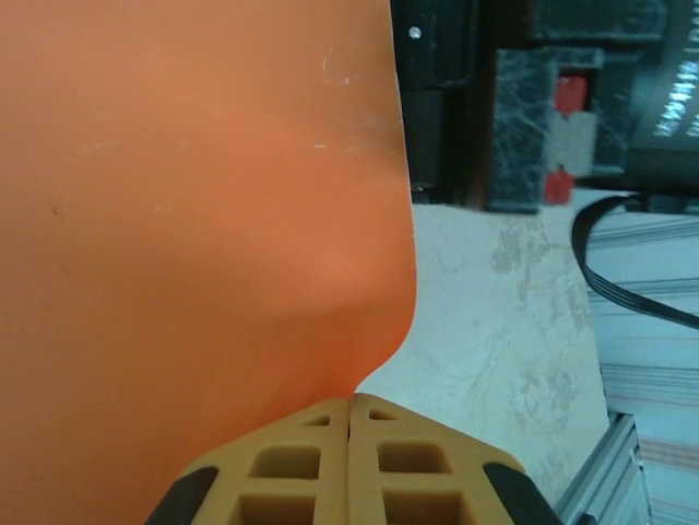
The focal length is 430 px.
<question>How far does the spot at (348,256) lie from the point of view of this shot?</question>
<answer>10.1cm</answer>
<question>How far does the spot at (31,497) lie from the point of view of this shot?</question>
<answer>8.9cm</answer>
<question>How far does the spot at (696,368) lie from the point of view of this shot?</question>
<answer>52.7cm</answer>
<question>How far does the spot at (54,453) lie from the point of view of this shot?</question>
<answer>9.0cm</answer>
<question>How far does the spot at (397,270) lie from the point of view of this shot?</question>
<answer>10.3cm</answer>
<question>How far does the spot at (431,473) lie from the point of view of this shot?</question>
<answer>7.2cm</answer>
